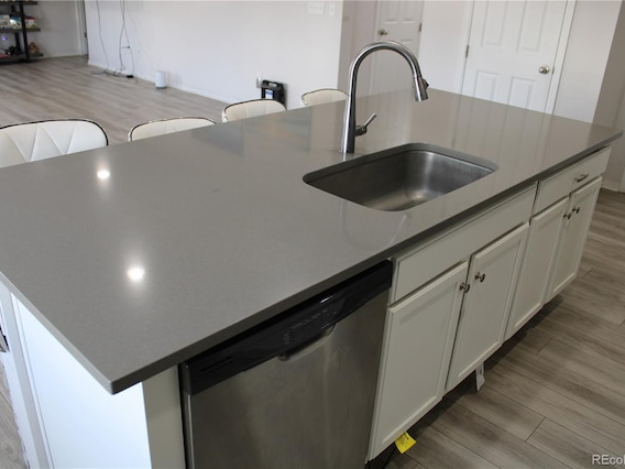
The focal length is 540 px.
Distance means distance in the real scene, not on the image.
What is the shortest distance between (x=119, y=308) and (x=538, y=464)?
1.67m

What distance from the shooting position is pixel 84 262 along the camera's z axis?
1.18 m

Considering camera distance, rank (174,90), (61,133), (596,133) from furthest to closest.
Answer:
1. (174,90)
2. (596,133)
3. (61,133)

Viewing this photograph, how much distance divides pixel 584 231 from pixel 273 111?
5.65ft

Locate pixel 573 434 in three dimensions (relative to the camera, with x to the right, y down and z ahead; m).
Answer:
(1.02, 0.78, 2.13)

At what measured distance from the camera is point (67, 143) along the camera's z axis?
7.04 ft

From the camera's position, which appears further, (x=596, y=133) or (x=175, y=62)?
(x=175, y=62)

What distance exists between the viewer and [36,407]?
1.52 m

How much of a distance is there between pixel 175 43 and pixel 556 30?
4.71 m

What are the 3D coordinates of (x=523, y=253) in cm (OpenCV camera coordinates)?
(85, 8, 219)

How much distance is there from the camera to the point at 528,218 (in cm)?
213

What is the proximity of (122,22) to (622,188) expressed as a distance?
670cm

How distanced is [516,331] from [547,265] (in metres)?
0.35

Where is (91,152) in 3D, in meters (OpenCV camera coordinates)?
(-0.75, -0.28, 1.85)

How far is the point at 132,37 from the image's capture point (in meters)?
7.71

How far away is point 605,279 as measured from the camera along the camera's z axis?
3283 mm

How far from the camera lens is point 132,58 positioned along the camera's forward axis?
788 cm

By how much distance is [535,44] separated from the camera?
452 cm

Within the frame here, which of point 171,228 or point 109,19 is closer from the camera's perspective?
point 171,228

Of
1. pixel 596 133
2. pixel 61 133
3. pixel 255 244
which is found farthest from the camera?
pixel 596 133

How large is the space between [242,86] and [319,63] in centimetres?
133

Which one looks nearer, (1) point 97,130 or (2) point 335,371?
(2) point 335,371

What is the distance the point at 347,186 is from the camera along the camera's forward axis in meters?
1.99
